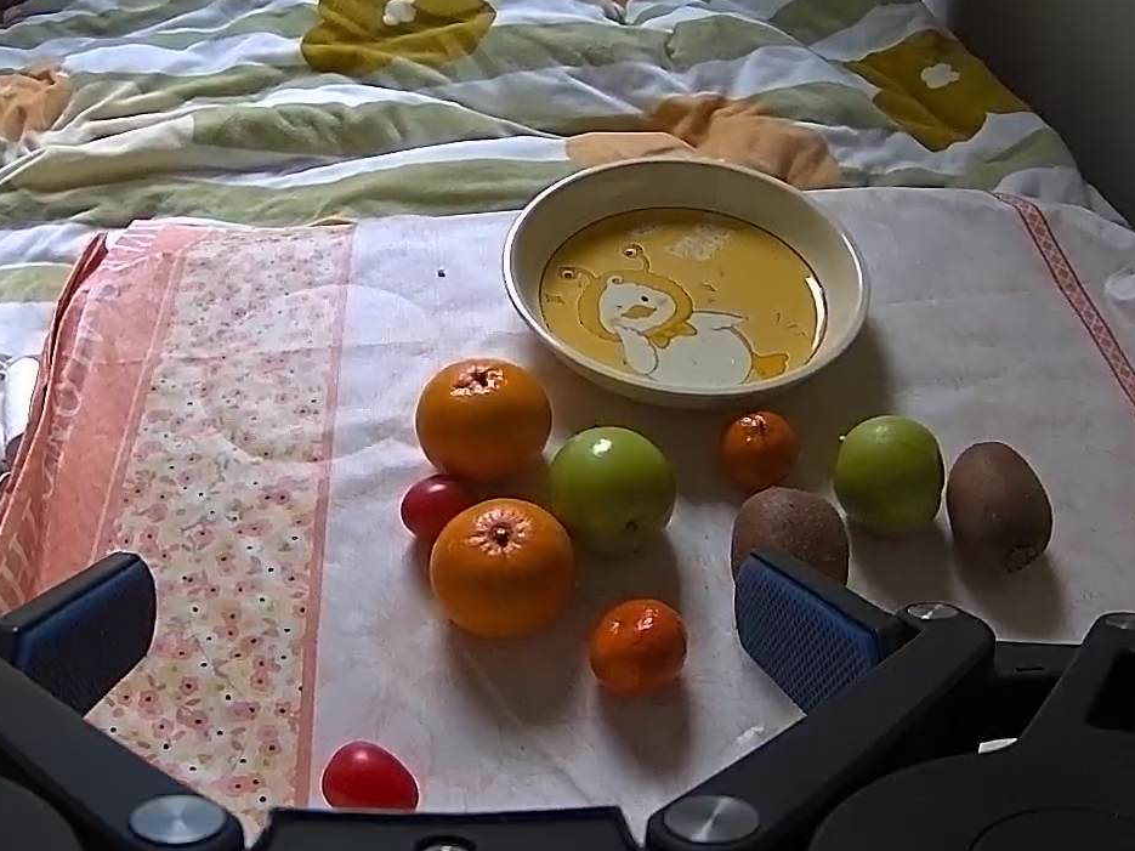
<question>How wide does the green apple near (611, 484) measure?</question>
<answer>0.054 m</answer>
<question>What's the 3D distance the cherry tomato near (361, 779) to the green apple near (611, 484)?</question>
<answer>0.156 m</answer>
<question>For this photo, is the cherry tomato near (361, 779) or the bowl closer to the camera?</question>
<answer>the cherry tomato</answer>
